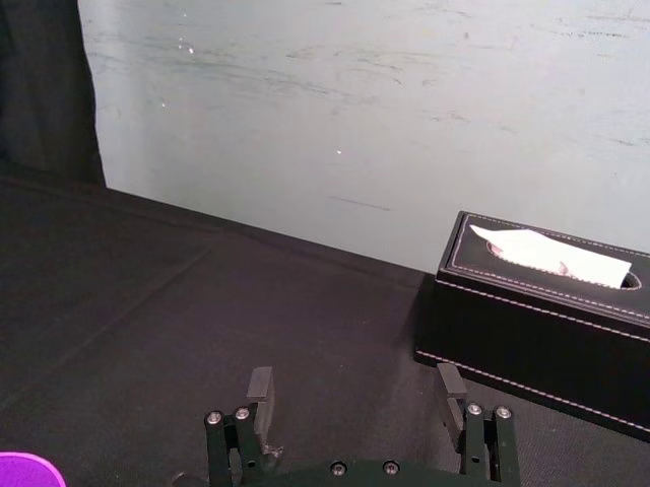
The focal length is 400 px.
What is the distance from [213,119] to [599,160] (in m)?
0.677

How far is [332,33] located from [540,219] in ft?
1.486

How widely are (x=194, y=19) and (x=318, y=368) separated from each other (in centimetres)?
69.3

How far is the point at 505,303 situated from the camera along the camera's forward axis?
0.288 meters

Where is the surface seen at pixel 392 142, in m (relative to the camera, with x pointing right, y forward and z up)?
(0.109, 0.684, 0.184)

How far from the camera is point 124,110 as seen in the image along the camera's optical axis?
0.878 m

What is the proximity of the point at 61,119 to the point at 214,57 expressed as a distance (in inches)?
12.62

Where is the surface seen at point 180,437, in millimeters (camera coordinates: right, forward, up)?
(-100, 266, -126)

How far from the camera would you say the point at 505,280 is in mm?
290

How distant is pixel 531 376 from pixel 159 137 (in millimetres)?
848

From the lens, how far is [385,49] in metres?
0.624

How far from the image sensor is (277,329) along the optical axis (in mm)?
367

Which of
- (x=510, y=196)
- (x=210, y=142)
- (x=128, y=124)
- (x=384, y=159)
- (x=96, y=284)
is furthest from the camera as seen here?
(x=128, y=124)

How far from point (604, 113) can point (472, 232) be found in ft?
1.215

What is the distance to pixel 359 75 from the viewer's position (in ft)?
2.153

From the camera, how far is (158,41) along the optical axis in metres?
0.769

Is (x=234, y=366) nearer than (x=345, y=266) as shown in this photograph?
Yes

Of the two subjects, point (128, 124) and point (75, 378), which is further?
point (128, 124)

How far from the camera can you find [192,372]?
0.315 meters

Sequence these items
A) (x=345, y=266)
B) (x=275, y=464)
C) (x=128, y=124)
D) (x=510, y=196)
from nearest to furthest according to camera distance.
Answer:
(x=275, y=464)
(x=345, y=266)
(x=510, y=196)
(x=128, y=124)

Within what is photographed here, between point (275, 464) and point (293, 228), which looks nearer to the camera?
point (275, 464)

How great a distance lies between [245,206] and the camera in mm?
867

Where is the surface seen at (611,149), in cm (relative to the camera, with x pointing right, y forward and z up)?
(40.4, 56.6, 14.4)
